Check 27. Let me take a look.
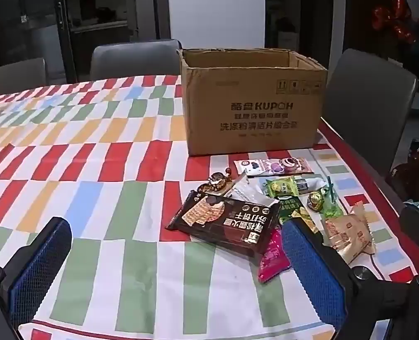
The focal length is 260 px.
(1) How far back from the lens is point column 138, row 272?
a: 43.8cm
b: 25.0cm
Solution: b
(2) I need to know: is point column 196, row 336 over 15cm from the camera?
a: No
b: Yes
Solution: b
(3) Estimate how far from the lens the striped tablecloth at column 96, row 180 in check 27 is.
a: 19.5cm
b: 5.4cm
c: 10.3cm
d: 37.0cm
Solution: d
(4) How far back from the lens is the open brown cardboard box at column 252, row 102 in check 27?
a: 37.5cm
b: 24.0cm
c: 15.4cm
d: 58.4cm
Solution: a
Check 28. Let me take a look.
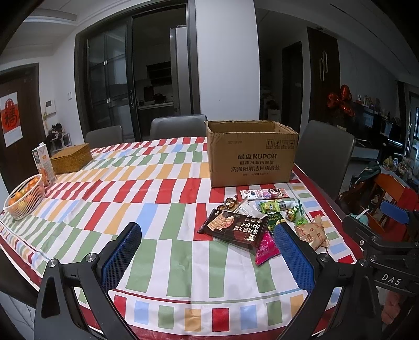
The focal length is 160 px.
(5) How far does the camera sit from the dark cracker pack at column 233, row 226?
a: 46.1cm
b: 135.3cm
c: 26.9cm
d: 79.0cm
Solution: c
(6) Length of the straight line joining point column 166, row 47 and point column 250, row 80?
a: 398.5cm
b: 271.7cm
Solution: b
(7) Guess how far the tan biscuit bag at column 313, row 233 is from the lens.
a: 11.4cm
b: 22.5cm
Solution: b
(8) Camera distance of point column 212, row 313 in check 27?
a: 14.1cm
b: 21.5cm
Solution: b
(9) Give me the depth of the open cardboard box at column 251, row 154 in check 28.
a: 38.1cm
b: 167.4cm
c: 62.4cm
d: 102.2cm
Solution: a
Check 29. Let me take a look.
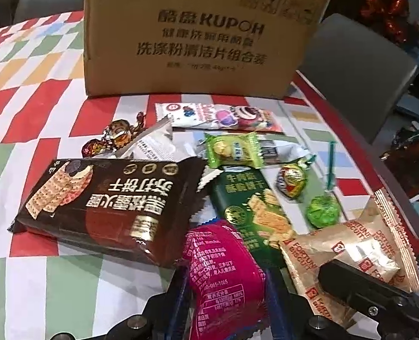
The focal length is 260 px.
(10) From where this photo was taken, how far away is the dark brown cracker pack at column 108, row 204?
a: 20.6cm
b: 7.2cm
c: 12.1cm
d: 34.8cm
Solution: c
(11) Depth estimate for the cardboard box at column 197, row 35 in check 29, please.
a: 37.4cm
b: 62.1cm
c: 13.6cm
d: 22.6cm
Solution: d
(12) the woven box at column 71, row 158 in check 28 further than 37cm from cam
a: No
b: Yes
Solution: b
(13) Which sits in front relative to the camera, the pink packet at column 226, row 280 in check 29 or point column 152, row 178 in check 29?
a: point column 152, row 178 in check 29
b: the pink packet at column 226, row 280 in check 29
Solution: b
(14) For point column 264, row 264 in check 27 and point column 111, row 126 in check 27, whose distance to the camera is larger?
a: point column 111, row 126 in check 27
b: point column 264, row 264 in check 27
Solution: a
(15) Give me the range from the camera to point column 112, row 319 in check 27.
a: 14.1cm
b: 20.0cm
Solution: b
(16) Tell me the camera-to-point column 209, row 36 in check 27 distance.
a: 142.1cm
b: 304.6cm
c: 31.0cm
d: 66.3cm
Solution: a
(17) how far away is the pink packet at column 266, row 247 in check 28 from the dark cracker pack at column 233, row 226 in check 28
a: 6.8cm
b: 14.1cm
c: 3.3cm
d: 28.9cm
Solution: a
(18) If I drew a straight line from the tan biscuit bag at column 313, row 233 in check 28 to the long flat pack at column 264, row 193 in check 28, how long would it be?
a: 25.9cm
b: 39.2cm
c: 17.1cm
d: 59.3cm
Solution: c
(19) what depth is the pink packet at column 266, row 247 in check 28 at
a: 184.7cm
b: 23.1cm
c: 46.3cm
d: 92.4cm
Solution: b
